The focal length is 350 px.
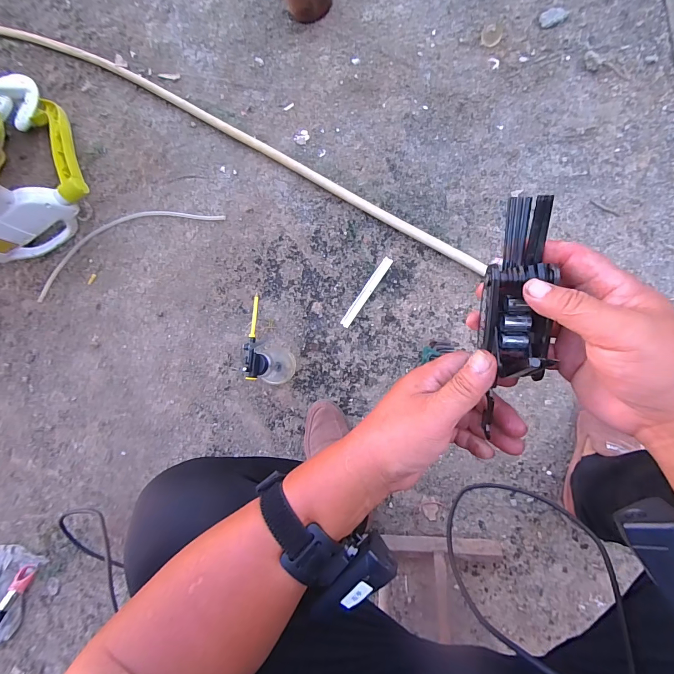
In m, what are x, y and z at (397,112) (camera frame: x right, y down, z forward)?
(0.130, -0.484, 0.743)

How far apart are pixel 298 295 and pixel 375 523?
0.513 m

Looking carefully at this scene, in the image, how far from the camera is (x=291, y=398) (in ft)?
2.620

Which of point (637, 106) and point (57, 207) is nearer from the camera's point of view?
point (637, 106)

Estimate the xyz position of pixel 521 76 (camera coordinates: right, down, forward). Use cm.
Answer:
(36.8, -52.1, 68.8)

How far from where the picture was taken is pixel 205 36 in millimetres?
820

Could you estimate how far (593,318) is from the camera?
0.204 meters

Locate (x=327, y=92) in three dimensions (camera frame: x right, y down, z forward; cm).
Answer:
(-2.2, -54.6, 77.2)

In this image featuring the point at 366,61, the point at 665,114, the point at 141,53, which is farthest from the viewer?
the point at 141,53

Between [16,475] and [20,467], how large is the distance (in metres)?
0.023

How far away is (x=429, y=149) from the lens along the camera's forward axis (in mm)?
731

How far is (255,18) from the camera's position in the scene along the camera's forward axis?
79.8cm

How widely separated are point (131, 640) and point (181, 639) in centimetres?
3.3

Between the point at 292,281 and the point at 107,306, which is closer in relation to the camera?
the point at 292,281

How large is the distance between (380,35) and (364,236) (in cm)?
43.9

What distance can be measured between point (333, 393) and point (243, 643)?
53.7 cm

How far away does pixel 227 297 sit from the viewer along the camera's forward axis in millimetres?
839

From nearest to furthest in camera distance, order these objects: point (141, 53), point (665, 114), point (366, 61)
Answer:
point (665, 114)
point (366, 61)
point (141, 53)

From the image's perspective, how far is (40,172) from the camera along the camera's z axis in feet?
3.008

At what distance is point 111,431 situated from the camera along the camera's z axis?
3.079 feet

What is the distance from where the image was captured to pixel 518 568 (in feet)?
2.196

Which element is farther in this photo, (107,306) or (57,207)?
(107,306)

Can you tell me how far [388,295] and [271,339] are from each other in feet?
0.936
